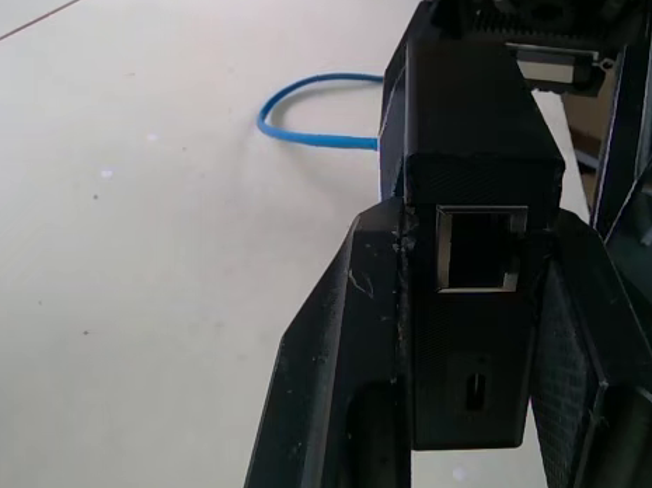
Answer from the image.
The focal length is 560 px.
how wide would u say the port at (x=478, y=239) is
(in mm) Roughly is fine.
roughly 11 mm
